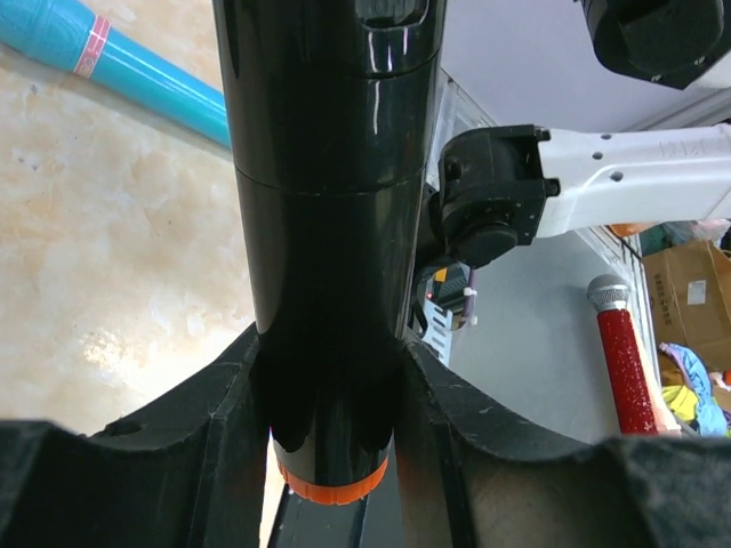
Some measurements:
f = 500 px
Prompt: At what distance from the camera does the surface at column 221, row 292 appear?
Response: The surface at column 221, row 292 has a depth from the camera of 32.9 centimetres.

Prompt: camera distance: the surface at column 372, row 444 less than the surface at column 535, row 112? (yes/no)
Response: yes

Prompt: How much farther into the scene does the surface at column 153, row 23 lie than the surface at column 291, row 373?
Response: The depth offset of the surface at column 153, row 23 relative to the surface at column 291, row 373 is 25.7 centimetres.

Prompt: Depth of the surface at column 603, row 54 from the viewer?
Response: Measured from the camera, the surface at column 603, row 54 is 23.5 centimetres away.

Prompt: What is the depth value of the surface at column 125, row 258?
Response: Looking through the camera, the surface at column 125, row 258 is about 29.1 centimetres away.

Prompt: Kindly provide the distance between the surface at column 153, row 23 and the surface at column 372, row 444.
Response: The segment joining the surface at column 153, row 23 and the surface at column 372, row 444 has a length of 37.3 centimetres.

